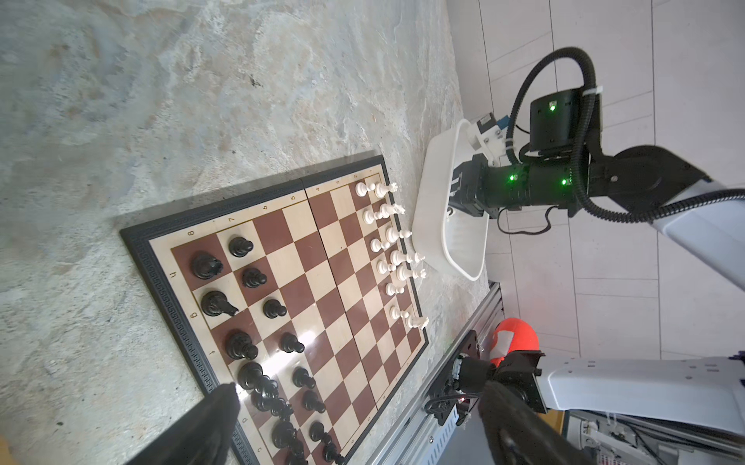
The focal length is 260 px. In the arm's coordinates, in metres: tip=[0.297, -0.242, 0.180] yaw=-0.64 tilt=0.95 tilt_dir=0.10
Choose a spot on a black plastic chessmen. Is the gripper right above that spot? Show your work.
Black plastic chessmen: at (205, 265)
Going straight down, the gripper lands at: (212, 337)
Offset right in the picture: about -0.010 m
Offset up in the picture: about 0.051 m
Picture right, in the arm's axes = (cos(yaw), sin(yaw)) = (cos(-0.64), sin(-0.64)) = (0.802, -0.597)
Picture up, in the arm's axes = (-sin(yaw), cos(yaw)) = (0.597, 0.802)
Move = offset right * picture right + offset up * picture up = -0.010 * (0.802, -0.597) + 0.051 * (0.597, 0.802) = (0.022, 0.047) m
Target = tip + move = (0.297, -0.242) + (0.022, 0.047) = (0.319, -0.195) m
Length of the move = sqrt(0.022^2 + 0.047^2) = 0.052 m
Lined up (within 0.02 m)? 0.052 >= 0.02, so no
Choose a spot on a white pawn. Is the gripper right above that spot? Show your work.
White pawn: at (391, 289)
Going straight down, the gripper lands at: (212, 337)
Offset right in the picture: about 0.214 m
Offset up in the picture: about 0.027 m
Picture right, in the arm's axes = (cos(yaw), sin(yaw)) = (cos(-0.64), sin(-0.64)) = (0.802, -0.597)
Picture up, in the arm's axes = (-sin(yaw), cos(yaw)) = (0.597, 0.802)
Move = offset right * picture right + offset up * picture up = 0.214 * (0.802, -0.597) + 0.027 * (0.597, 0.802) = (0.188, -0.106) m
Target = tip + move = (0.297, -0.242) + (0.188, -0.106) = (0.485, -0.348) m
Length of the move = sqrt(0.188^2 + (-0.106)^2) = 0.216 m
Lined up (within 0.02 m)? 0.216 >= 0.02, so no
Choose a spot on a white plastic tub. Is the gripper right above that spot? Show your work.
White plastic tub: at (440, 239)
Going straight down, the gripper lands at: (212, 337)
Offset right in the picture: about 0.278 m
Offset up in the picture: about 0.092 m
Picture right, in the arm's axes = (cos(yaw), sin(yaw)) = (cos(-0.64), sin(-0.64)) = (0.802, -0.597)
Picture up, in the arm's axes = (-sin(yaw), cos(yaw)) = (0.597, 0.802)
Move = offset right * picture right + offset up * picture up = 0.278 * (0.802, -0.597) + 0.092 * (0.597, 0.802) = (0.278, -0.092) m
Target = tip + move = (0.297, -0.242) + (0.278, -0.092) = (0.575, -0.334) m
Length of the move = sqrt(0.278^2 + (-0.092)^2) = 0.293 m
Lined up (within 0.02 m)? 0.293 >= 0.02, so no
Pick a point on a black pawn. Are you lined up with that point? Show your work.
Black pawn: at (241, 246)
Going straight down, the gripper lands at: (212, 337)
Offset right in the picture: about 0.011 m
Offset up in the picture: about 0.064 m
Picture right, in the arm's axes = (cos(yaw), sin(yaw)) = (cos(-0.64), sin(-0.64)) = (0.802, -0.597)
Picture up, in the arm's axes = (-sin(yaw), cos(yaw)) = (0.597, 0.802)
Move = offset right * picture right + offset up * picture up = 0.011 * (0.802, -0.597) + 0.064 * (0.597, 0.802) = (0.047, 0.045) m
Target = tip + move = (0.297, -0.242) + (0.047, 0.045) = (0.344, -0.197) m
Length of the move = sqrt(0.047^2 + 0.045^2) = 0.065 m
Lined up (within 0.02 m)? 0.065 >= 0.02, so no
